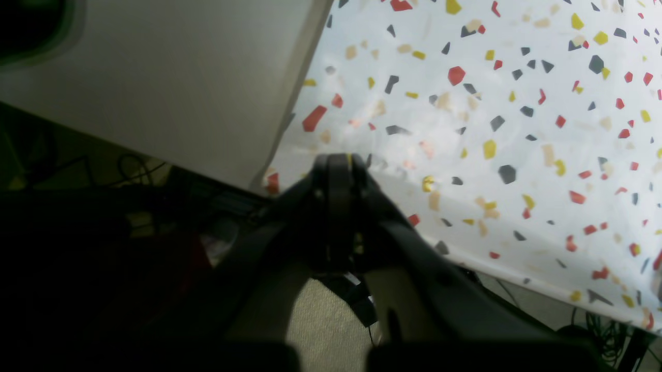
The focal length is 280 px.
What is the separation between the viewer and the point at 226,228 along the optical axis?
92.0 cm

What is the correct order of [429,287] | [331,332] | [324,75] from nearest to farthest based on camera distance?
[429,287] < [324,75] < [331,332]

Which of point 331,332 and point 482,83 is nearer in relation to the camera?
point 482,83

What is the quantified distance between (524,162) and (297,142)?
0.173m

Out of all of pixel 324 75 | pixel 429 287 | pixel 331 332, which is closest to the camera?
pixel 429 287

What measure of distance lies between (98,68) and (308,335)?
41.06 inches

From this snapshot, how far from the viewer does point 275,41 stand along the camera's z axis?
20.6 cm

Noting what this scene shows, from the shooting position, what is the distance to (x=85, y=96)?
199 mm

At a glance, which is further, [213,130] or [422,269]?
[213,130]

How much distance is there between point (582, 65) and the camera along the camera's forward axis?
0.707 feet

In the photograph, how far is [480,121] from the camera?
0.699 feet

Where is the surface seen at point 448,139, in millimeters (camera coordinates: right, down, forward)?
(85, -37, 212)

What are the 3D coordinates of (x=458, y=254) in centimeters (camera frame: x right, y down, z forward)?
(8.3, 4.5, 19.1)

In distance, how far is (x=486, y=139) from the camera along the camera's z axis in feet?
0.701

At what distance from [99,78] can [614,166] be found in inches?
15.58

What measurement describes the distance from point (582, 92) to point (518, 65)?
0.055 m

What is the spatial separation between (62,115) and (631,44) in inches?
17.11

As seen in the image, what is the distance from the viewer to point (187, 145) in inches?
8.02

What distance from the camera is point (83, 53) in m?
0.199

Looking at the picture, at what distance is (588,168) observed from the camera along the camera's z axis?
217 millimetres

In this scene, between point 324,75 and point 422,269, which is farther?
point 324,75

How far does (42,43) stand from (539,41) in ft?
1.205

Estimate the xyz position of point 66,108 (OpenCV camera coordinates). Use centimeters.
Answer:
(-19.3, -5.8, 19.8)
